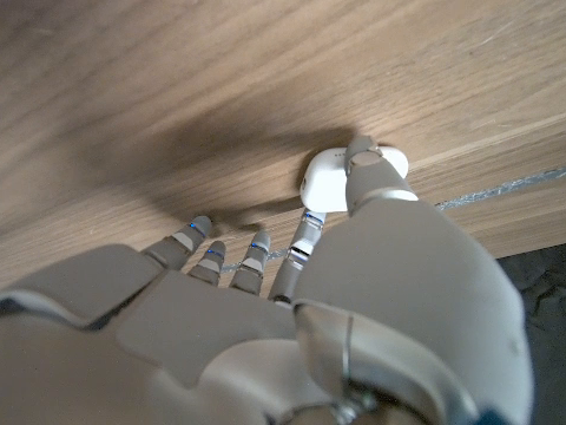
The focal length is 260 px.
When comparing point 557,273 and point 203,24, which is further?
point 557,273

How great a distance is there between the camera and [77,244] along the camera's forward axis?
0.20m

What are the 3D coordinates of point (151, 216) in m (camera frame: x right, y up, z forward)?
(-0.095, -0.003, 0.181)

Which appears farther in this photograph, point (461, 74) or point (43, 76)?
point (461, 74)

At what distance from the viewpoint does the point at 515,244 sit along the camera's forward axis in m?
0.40

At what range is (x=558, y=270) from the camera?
1.456ft

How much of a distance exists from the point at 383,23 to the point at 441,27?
2.5 centimetres

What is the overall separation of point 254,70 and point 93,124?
0.08 meters

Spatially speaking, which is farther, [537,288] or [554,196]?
[537,288]

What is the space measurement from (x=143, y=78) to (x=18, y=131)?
0.07 m

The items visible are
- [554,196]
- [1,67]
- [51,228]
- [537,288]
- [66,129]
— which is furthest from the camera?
[537,288]

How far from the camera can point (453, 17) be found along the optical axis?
4.32 inches

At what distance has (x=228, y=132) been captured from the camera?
13.4 centimetres

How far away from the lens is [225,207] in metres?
0.19

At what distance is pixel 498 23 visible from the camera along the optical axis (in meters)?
0.12

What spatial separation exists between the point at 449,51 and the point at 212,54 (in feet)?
0.33

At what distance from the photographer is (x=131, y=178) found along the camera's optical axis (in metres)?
0.15

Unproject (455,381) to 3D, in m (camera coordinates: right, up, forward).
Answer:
(0.028, -0.025, 0.044)

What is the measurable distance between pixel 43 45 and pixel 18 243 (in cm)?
16.6

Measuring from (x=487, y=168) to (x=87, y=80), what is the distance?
25.2 centimetres

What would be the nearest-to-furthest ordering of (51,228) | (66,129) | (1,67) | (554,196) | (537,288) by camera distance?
(1,67) → (66,129) → (51,228) → (554,196) → (537,288)

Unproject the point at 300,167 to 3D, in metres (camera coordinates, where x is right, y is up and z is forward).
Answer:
(0.010, 0.026, 0.165)

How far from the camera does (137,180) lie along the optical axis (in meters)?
0.15
